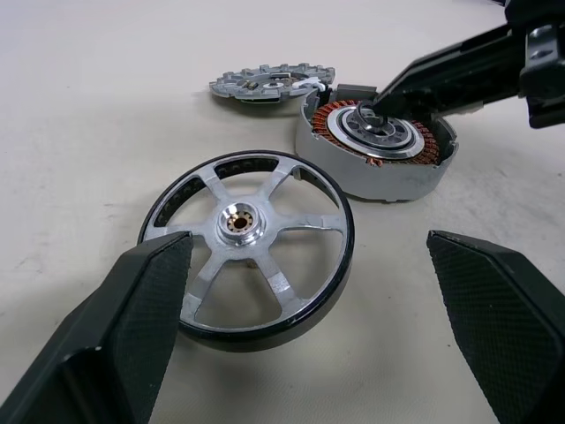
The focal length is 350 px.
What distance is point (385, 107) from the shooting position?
0.192 metres

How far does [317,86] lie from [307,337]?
15.8 centimetres

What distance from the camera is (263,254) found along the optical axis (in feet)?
0.399

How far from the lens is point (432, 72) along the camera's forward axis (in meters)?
0.167

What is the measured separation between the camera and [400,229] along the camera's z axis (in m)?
0.174

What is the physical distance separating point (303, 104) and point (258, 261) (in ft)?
0.381

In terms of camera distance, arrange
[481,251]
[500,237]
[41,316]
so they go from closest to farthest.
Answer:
[481,251] < [41,316] < [500,237]

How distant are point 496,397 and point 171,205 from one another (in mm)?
125

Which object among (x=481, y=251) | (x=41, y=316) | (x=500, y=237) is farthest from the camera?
(x=500, y=237)

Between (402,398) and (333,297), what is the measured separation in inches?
1.55

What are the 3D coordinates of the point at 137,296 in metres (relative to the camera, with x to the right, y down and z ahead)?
(-0.027, 0.016, 0.066)

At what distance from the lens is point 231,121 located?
0.224m

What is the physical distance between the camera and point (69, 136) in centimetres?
19.1

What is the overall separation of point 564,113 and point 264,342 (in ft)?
0.521

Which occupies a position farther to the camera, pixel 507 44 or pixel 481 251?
pixel 507 44

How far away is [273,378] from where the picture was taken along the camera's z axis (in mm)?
114

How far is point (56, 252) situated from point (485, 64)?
19.4cm

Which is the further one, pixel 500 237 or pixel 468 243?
pixel 500 237

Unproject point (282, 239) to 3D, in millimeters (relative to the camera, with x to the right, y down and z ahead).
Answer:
(1, 12, 157)

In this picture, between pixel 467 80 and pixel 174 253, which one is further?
pixel 467 80

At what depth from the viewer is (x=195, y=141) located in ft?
0.664

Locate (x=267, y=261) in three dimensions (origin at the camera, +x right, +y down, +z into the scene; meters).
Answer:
(-0.005, 0.017, 0.120)

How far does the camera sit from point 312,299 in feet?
0.363
